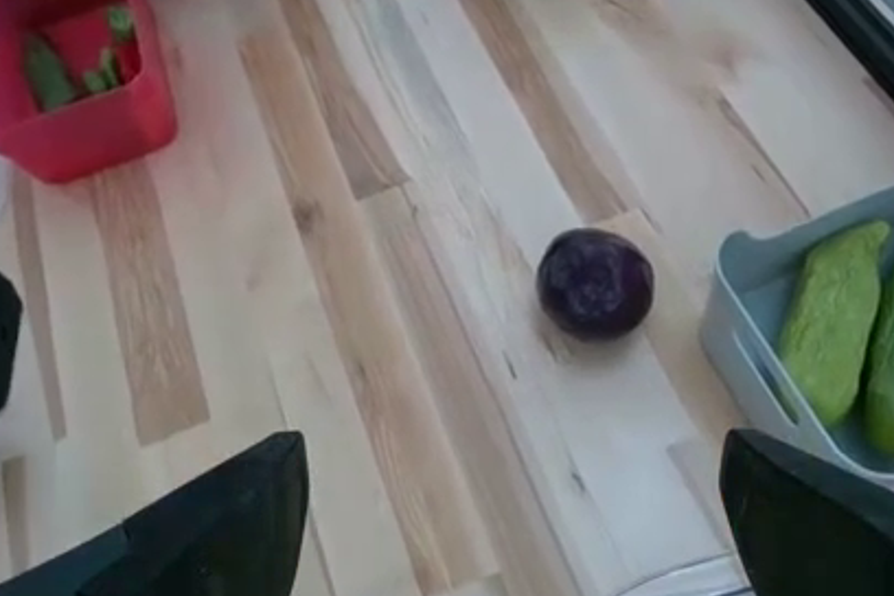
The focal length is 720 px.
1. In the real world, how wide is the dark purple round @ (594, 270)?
0.065m
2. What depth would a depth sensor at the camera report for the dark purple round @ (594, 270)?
0.386m
